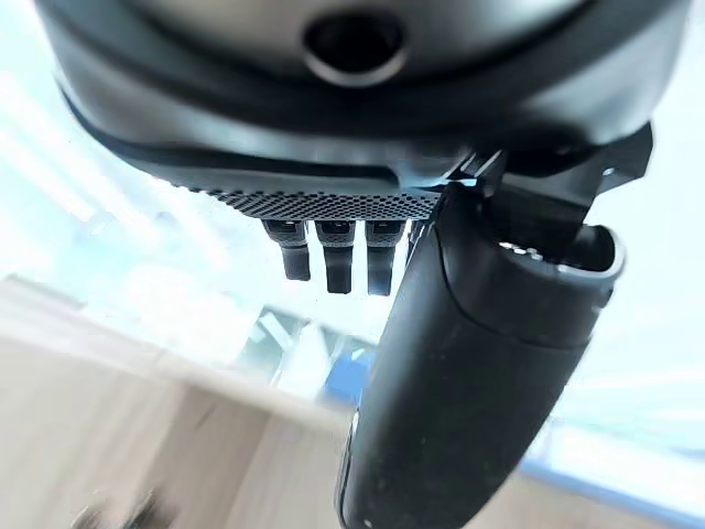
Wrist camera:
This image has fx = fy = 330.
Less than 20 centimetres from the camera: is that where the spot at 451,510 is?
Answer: yes
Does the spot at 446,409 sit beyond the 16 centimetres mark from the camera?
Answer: no
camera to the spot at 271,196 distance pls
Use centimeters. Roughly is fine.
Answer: 8 centimetres
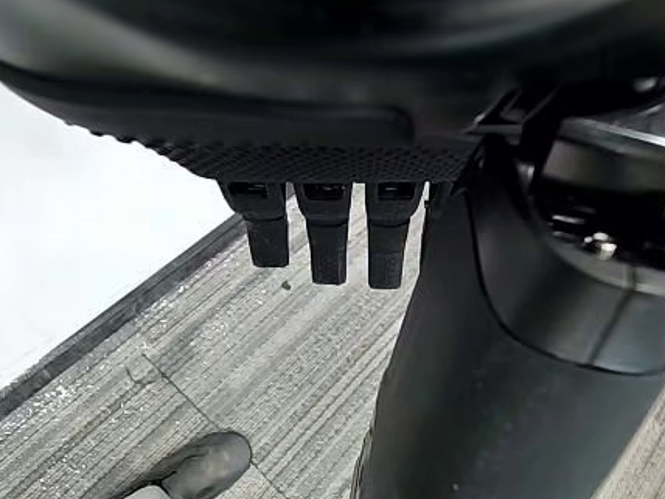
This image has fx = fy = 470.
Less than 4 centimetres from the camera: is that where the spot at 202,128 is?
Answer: no
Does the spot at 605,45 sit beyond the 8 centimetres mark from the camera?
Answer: no
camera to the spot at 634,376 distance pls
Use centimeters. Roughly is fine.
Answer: 5 centimetres
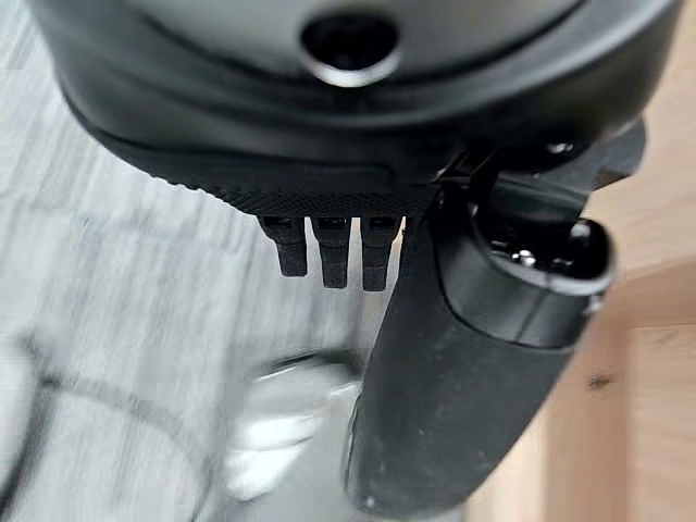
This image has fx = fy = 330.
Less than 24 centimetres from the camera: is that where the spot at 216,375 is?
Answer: no
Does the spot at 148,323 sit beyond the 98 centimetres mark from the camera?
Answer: no
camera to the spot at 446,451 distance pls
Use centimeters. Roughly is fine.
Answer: 7 centimetres
